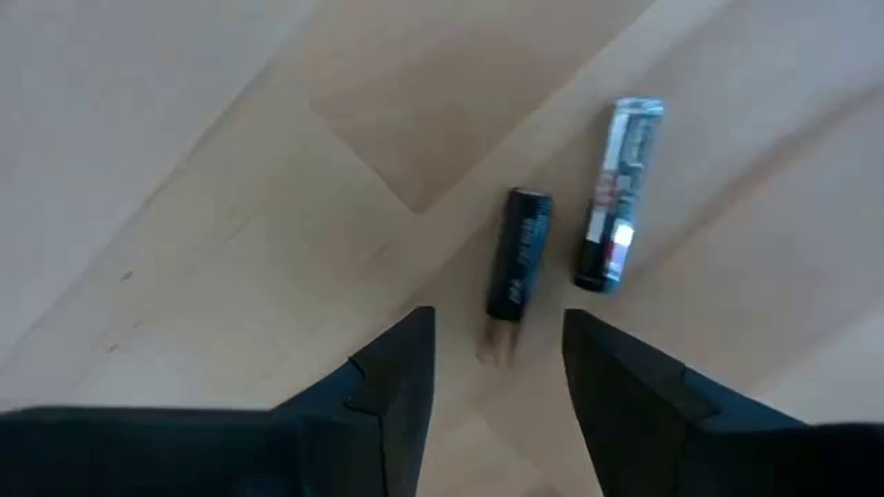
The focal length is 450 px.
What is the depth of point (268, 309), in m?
0.115
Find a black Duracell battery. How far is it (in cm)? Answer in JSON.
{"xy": [520, 243], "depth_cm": 10.3}
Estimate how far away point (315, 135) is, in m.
0.103
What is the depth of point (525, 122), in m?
0.101
